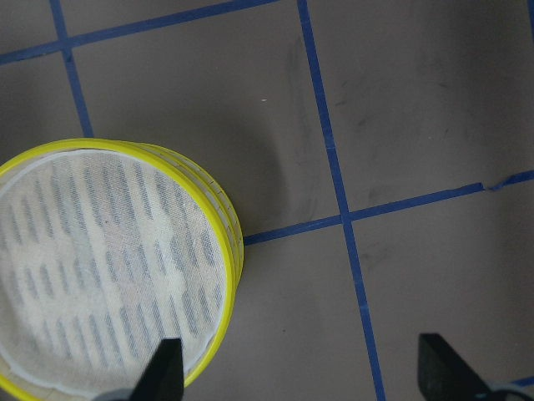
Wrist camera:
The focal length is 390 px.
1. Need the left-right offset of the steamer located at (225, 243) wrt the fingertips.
left 4.5 centimetres
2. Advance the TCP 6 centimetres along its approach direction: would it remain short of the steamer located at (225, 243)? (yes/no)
yes
